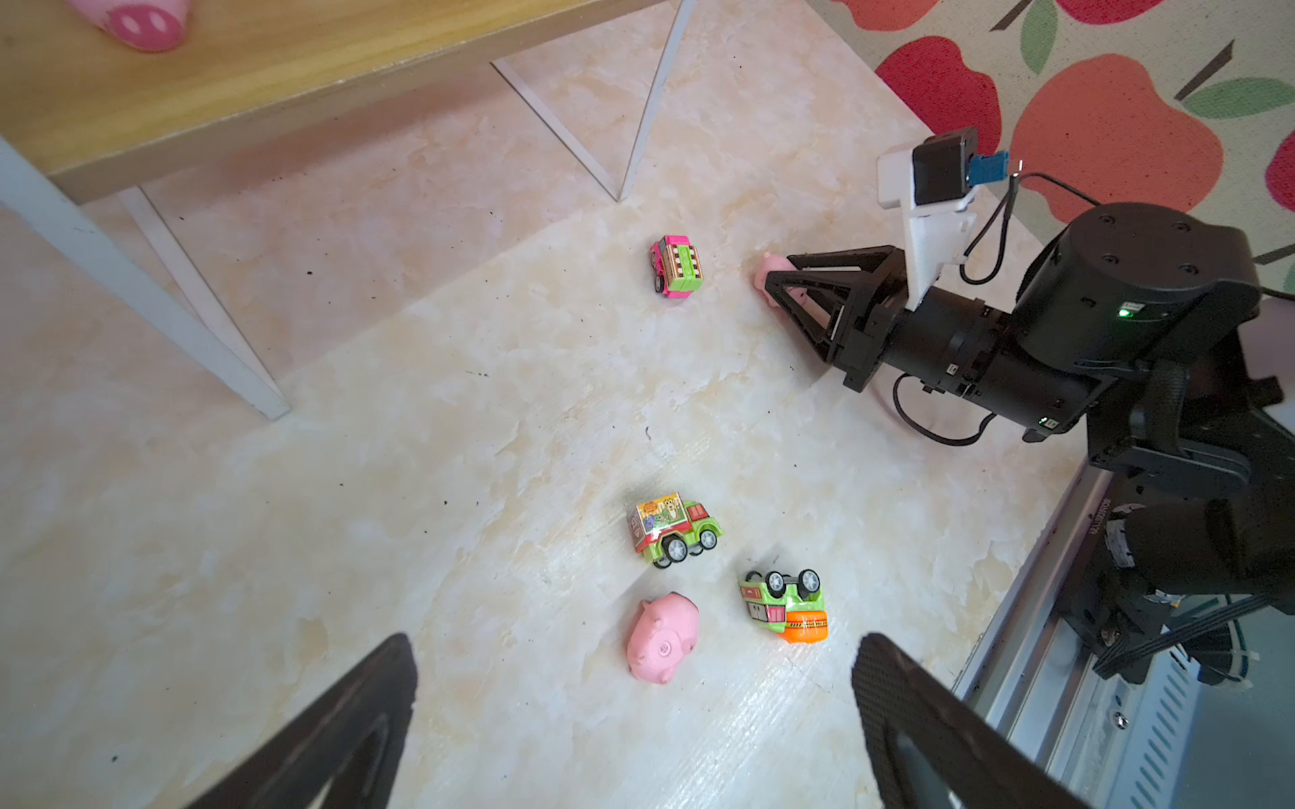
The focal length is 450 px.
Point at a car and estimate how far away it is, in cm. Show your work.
Pixel: (784, 602)
Opposite edges: (747, 607), (824, 605)
Span in pixels = sqrt((824 - 747)**2 + (607 - 605)**2) = 77 px
Physical span ~ 4.7 cm
Distance from the camera = focal length * physical span / span in pixels = 450 * 4.7 / 77 = 27.5 cm
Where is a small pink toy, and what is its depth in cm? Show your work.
Pixel: (663, 642)
Opposite edges: (635, 629), (694, 647)
Span in pixels = sqrt((694 - 635)**2 + (647 - 629)**2) = 62 px
Physical span ~ 3.3 cm
Distance from the camera = focal length * physical span / span in pixels = 450 * 3.3 / 62 = 24.0 cm
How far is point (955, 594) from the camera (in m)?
0.329
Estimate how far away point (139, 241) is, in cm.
28.2
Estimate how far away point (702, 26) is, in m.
0.506
